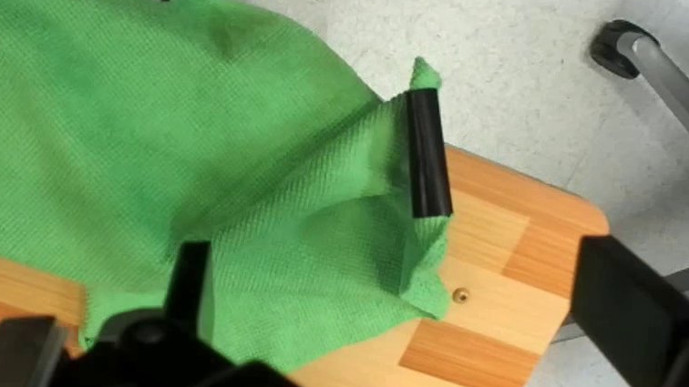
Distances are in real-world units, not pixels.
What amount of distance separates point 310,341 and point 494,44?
2.254 ft

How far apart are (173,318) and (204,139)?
0.164m

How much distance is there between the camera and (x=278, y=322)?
0.299 metres

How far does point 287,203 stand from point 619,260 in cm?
15.3

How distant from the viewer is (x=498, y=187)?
0.308m

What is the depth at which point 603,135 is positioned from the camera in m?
0.978

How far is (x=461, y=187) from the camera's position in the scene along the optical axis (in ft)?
1.002

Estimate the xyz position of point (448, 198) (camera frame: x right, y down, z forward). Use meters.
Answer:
(0.041, 0.002, 0.272)

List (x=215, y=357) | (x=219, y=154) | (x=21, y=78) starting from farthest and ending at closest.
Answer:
1. (x=219, y=154)
2. (x=21, y=78)
3. (x=215, y=357)

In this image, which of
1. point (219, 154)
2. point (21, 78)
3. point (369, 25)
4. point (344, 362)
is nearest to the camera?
point (21, 78)

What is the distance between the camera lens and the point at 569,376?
112.6 centimetres

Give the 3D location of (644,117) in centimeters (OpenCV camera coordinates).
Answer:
(41.7, -10.7, 97.8)

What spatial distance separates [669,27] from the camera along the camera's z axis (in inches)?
36.93

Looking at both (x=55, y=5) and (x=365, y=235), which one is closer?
(x=55, y=5)

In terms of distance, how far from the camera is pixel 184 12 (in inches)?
10.52

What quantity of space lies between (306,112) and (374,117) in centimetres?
2.9

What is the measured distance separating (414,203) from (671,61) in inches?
28.51

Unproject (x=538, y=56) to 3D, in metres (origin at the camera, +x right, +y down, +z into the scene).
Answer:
(0.257, -0.184, 0.920)

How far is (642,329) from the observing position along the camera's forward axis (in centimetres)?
13.9

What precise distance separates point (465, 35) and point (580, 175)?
27.4 centimetres

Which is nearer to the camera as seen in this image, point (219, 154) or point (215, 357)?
point (215, 357)

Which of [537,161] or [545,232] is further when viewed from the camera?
[537,161]

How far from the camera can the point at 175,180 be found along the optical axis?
0.274m
